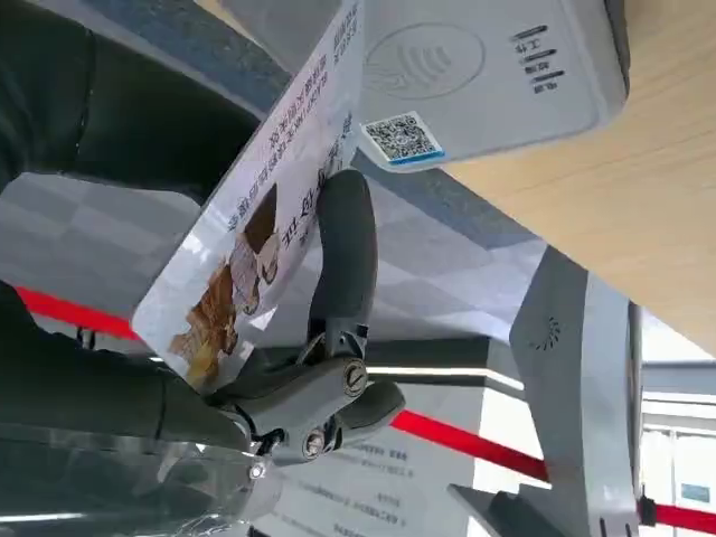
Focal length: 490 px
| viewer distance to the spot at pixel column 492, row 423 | 308.6 cm. |
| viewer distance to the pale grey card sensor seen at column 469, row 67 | 13.7 cm. |
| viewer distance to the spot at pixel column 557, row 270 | 125.3 cm. |
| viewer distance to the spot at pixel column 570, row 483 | 105.0 cm. |
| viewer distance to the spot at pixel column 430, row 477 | 311.4 cm. |
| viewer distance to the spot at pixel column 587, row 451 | 106.3 cm. |
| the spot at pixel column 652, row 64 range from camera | 16.3 cm. |
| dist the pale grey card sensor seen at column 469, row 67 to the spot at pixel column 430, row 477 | 331.1 cm. |
